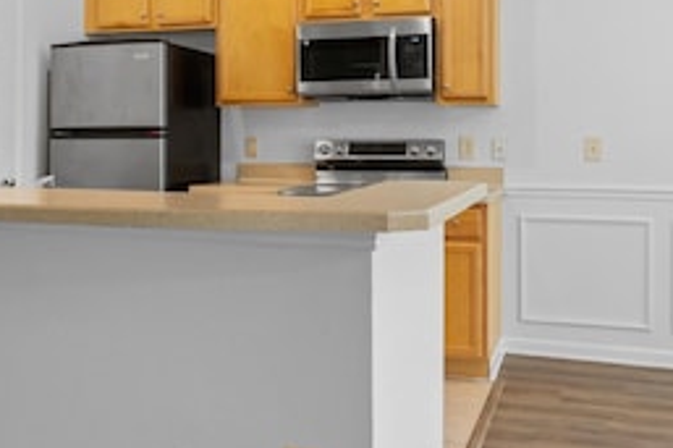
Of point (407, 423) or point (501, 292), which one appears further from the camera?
point (501, 292)

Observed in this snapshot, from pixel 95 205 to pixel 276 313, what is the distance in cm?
45

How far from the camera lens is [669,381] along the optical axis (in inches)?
154

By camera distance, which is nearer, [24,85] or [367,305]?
[367,305]

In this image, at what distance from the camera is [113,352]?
1.91 metres

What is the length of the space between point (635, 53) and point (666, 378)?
160 centimetres

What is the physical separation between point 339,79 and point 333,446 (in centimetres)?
268

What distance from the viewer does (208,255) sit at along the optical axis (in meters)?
1.79

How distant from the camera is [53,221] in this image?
1787 mm

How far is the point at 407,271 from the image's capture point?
199cm

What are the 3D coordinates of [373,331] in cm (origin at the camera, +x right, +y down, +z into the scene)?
(8, 21, 168)

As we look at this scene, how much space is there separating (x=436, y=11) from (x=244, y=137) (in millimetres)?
1380

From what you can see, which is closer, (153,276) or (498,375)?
(153,276)

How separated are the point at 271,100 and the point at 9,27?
4.59 ft

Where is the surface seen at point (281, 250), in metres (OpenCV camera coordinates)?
(-0.12, 0.05, 1.72)

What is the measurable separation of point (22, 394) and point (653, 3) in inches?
135

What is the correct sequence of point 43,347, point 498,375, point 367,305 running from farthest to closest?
point 498,375 > point 43,347 > point 367,305

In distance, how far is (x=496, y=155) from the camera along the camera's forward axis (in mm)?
4297

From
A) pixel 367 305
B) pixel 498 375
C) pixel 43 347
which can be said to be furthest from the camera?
pixel 498 375

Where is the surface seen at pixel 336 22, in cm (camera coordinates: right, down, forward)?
(0, -107, 416)

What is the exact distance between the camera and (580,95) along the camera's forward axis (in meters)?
4.13

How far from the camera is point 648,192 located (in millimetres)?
4060

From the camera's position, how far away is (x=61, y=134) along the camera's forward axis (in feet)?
14.1
